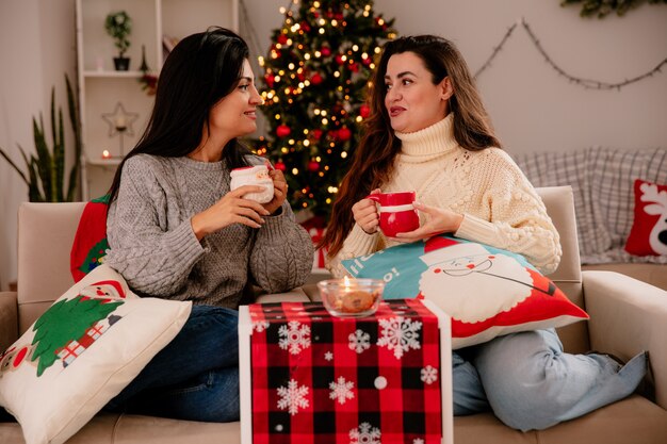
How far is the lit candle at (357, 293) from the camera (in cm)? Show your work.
Endpoints: (355, 278), (355, 314)
Actual size ≈ 6.3 cm
Size in pixels = 314 − 278 = 36 px
Focal length ≈ 790 px
Depth = focal length × actual size ÷ size in pixels = 790 × 6.3 ÷ 36 = 138.2 cm
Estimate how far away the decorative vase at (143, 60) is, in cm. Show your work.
Endpoints: (144, 45), (144, 73)
Actual size ≈ 16.5 cm
Size in pixels = 73 − 45 = 28 px
Depth = focal length × actual size ÷ size in pixels = 790 × 16.5 ÷ 28 = 465.5 cm
